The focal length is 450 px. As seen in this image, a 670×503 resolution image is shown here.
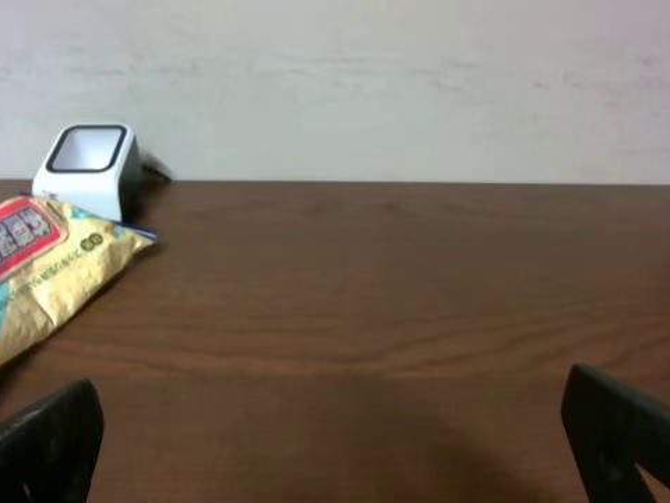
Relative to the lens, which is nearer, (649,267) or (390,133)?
(649,267)

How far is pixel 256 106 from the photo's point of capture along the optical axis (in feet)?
1.78

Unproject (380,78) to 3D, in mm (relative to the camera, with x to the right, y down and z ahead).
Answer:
(53, -202, 530)

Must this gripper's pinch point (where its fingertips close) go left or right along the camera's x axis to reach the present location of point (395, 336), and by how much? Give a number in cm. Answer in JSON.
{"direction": "right", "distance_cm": 4.9}

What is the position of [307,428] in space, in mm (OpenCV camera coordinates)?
(-17, 107, 275)

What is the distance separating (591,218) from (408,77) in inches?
10.46

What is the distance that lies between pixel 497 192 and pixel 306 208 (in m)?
0.25

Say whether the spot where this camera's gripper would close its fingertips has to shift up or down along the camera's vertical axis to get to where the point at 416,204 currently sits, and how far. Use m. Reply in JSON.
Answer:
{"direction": "up", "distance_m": 0.090}

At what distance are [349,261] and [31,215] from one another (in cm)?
27.3

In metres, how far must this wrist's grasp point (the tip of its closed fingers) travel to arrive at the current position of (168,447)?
0.21

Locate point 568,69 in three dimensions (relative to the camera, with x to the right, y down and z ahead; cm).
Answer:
(27.3, -21.3, 53.2)

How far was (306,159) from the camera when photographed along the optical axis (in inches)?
22.78

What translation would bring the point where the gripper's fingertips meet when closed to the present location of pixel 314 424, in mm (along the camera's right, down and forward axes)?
(-10, 72, 183)

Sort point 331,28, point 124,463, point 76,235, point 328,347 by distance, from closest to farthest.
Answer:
1. point 124,463
2. point 328,347
3. point 76,235
4. point 331,28

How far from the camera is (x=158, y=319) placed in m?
0.36

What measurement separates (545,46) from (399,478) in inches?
19.36

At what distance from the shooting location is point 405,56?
518 millimetres

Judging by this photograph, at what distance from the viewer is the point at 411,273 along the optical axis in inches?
16.51

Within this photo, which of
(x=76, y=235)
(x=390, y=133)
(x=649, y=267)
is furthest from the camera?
(x=390, y=133)

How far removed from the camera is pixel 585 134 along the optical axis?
573mm

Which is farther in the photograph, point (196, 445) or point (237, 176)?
point (237, 176)

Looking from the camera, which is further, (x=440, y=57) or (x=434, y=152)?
(x=434, y=152)

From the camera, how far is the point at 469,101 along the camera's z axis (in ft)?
1.80

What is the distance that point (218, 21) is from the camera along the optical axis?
492mm

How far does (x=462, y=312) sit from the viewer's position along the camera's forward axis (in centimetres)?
37.3

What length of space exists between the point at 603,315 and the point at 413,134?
30.1 centimetres

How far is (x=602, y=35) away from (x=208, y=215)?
489 millimetres
